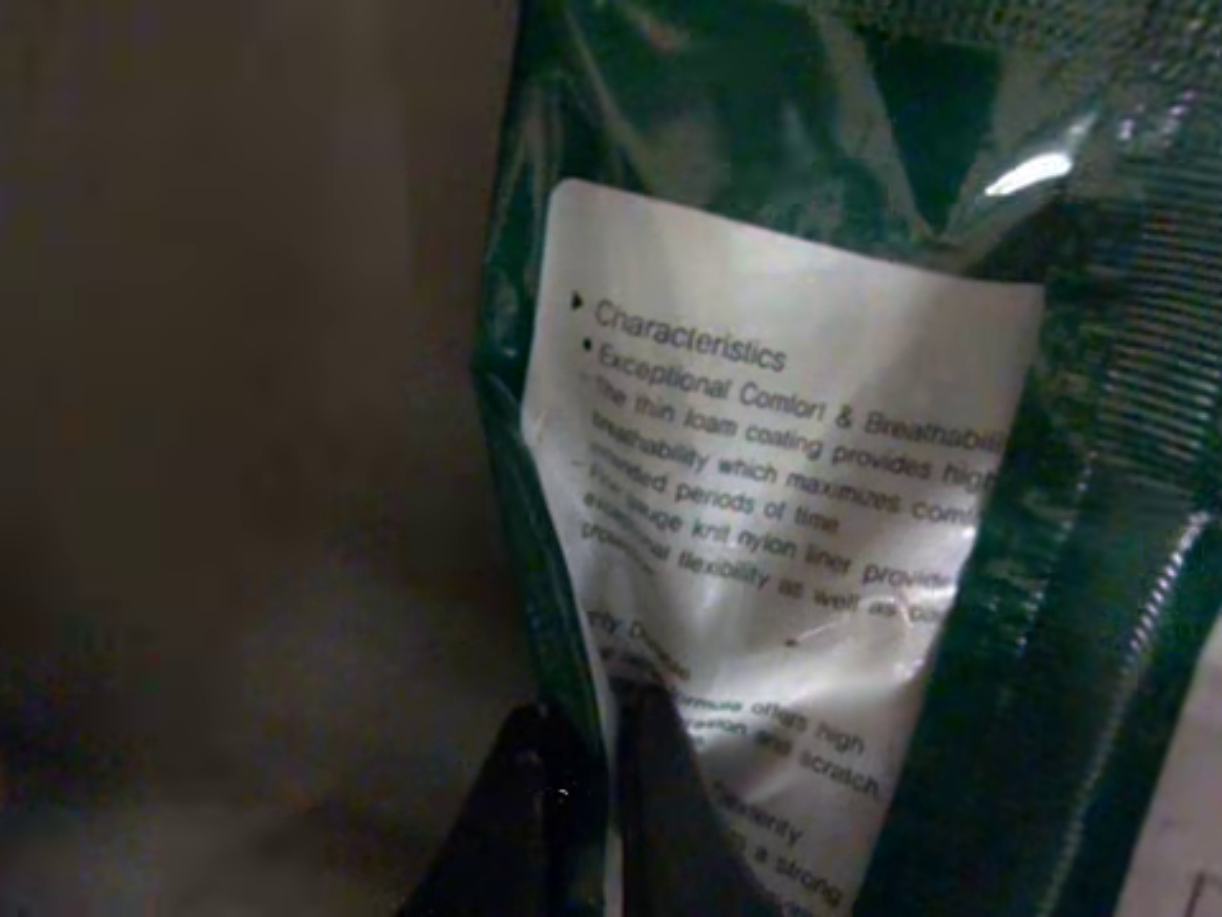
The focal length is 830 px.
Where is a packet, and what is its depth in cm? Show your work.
Position in the image: (785, 164)
Edge pixels: (481, 400), (995, 479)
Size in pixels = sqrt((995 - 481)^2 + (479 - 400)^2) = 520 px
Real size ≈ 6.4 cm
Distance = focal length * real size / size in pixels = 830 * 6.4 / 520 = 10.2 cm
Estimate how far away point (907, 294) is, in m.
0.10
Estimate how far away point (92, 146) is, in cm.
9.4
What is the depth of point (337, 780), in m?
0.10
